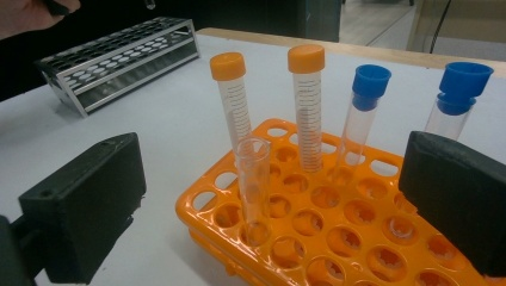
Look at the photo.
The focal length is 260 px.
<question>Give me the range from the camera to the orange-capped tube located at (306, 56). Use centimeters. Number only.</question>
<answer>14.2</answer>
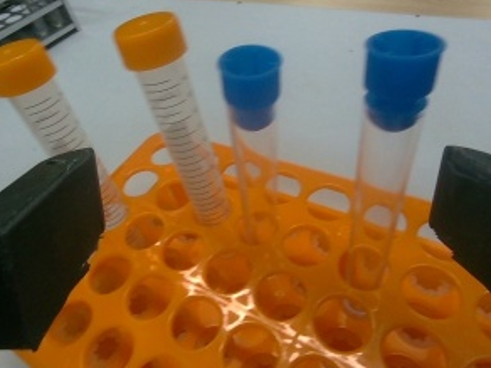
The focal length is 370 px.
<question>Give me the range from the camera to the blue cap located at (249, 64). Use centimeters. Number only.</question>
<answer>9.8</answer>
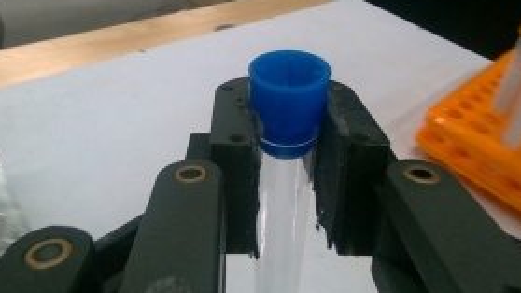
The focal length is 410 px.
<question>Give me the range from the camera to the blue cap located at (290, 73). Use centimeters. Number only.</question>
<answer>10.0</answer>
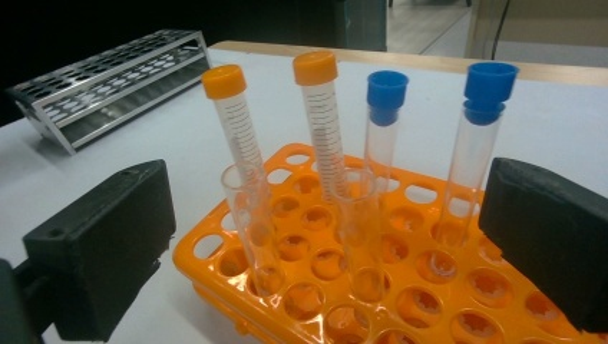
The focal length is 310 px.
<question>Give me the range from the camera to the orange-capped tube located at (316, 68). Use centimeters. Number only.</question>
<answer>14.3</answer>
